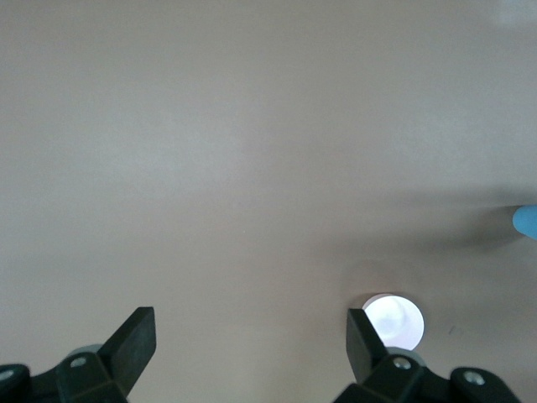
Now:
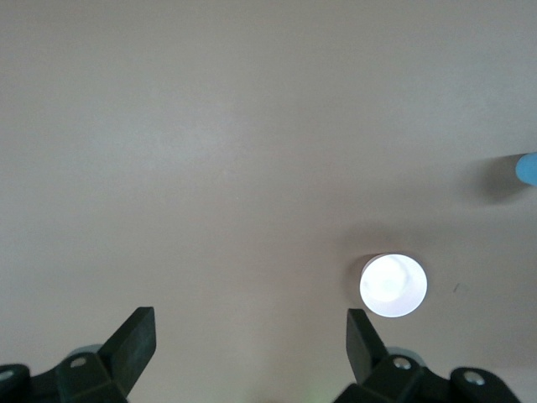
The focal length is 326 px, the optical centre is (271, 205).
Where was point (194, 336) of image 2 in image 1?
[192, 364]
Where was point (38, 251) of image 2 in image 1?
[42, 272]
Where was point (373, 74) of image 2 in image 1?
[381, 122]
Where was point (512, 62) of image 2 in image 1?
[511, 120]
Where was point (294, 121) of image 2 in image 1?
[304, 161]
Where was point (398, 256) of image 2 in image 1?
[396, 297]
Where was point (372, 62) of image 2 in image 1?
[381, 111]
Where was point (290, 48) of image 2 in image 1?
[304, 92]
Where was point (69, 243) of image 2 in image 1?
[74, 265]
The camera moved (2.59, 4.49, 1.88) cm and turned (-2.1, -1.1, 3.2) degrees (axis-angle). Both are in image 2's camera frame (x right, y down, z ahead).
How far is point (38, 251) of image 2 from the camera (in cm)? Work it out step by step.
Same point in image 1: (42, 272)
Lens distortion: small
Corrected for the turn = (42, 272) rotated by (2.1, 1.1, -3.2) degrees = (57, 271)
Parallax in y = 271 − 251 = 20 px
Pixels from centre = 271 − 205 = 66 px
Depth = (focal length × move down − pixels from centre × move ahead) ÷ parallax = (326 × 4.49 − 66 × 1.88) ÷ 20 = (1463.74 − 124.08) ÷ 20 = 1339.66 ÷ 20 = 67.0 cm
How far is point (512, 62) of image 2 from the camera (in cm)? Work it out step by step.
Same point in image 1: (511, 120)
Lens distortion: small
Corrected for the turn = (511, 120) rotated by (2.1, 1.1, -3.2) degrees = (518, 92)
Parallax in y = 92 − 62 = 30 px
Pixels from centre = 92 − 205 = -113 px
Depth = (focal length × move down − pixels from centre × move ahead) ÷ parallax = (326 × 4.49 − (-113) × 1.88) ÷ 30 = (1463.74 − (-212.44)) ÷ 30 = 1676.18 ÷ 30 = 55.9 cm
